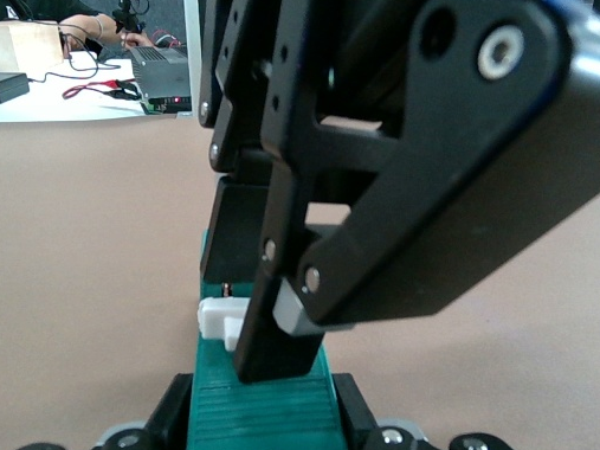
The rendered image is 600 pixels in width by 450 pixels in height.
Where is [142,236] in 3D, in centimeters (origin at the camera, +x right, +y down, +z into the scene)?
(-9.7, 0.7, 28.1)

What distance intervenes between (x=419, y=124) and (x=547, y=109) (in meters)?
0.019

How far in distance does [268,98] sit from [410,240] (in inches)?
1.83

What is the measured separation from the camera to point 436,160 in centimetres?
6.7

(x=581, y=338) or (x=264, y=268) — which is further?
(x=581, y=338)

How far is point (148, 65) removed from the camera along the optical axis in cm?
63.9

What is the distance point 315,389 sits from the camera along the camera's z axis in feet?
0.434

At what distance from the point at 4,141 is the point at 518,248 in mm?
517

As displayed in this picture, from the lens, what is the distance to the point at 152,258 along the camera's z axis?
0.256m

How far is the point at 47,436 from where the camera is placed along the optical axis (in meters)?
0.151

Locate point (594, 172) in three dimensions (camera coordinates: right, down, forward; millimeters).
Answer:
(44, -8, 68)

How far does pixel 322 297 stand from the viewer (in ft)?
0.301

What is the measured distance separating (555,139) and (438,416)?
131 millimetres

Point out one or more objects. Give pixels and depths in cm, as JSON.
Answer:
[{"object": "load switch", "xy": [262, 415], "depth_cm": 12.3}]

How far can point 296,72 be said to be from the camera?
90mm

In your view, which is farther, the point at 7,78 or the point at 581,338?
the point at 7,78

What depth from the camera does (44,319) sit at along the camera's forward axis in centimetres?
20.6
